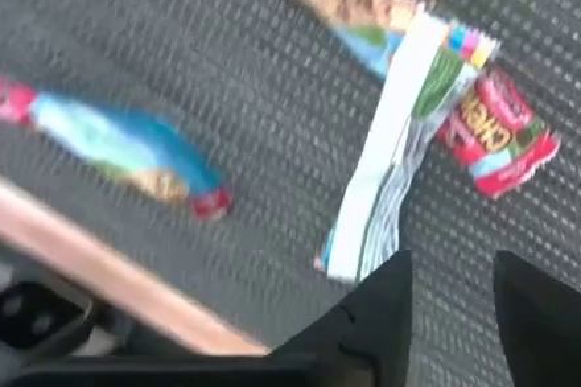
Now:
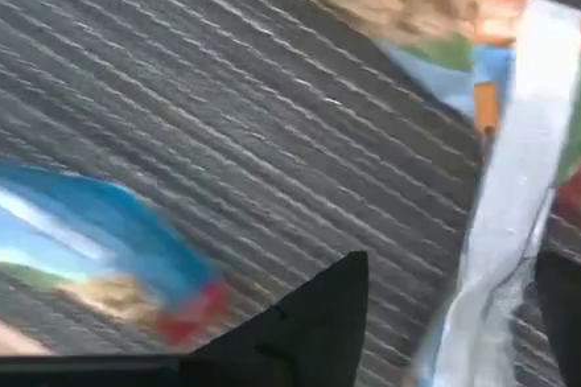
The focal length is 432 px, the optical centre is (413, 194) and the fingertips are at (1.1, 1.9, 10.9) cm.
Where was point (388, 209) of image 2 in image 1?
[342, 134]
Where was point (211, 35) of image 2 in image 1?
[228, 14]
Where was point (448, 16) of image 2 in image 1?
[370, 13]
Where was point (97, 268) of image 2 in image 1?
[148, 162]
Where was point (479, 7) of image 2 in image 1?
[390, 10]
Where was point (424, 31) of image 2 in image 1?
[356, 19]
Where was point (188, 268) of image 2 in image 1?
[205, 172]
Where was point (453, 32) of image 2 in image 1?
[373, 23]
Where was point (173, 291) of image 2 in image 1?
[195, 184]
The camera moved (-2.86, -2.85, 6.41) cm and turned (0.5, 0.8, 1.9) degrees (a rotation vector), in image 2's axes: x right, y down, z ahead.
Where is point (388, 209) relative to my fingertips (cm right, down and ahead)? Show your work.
Match in image 1: (342, 134)
Lens distortion: small
Corrected for the turn = (342, 134) rotated by (-0.5, -0.8, -1.9) degrees = (334, 140)
Disparity in y = 140 - 209 = -69 px
Pixels from centre = 140 - 194 = -54 px
Depth = (focal length · move down - pixels from centre · move ahead) / disparity = (432 · (-2.85) - (-54) · 6.41) / (-69) = (-1231.2 - (-346.14)) / (-69) = -885.06 / (-69) = 12.8 cm
Right of the camera = (x - centre x) · depth / focal length = (388 - 413) · 12.8 / 432 = -0.7 cm
Down from the camera = (y - centre y) · depth / focal length = (209 - 194) · 12.8 / 432 = 0.4 cm
Offset = (right, down, depth) - fingertips = (-0.7, 0.4, 12.8) - (1.1, 1.9, 10.9) = (-1.8, -1.5, 1.9) cm
Between the fingers? no
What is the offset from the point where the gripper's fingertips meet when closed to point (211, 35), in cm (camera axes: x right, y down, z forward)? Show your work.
Match in image 1: (228, 14)
Lens distortion: small, but there's too little parallax to triangulate reliably
Depth ≈ 12.4 cm
Right of the camera = (x - centre x) · depth / focal length = (211 - 413) · 12.4 / 432 = -5.8 cm
Down from the camera = (y - centre y) · depth / focal length = (35 - 194) · 12.4 / 432 = -4.6 cm
Offset = (right, down, depth) - fingertips = (-5.8, -4.6, 12.4) - (1.1, 1.9, 10.9) = (-6.9, -6.5, 1.5) cm
Between the fingers? no
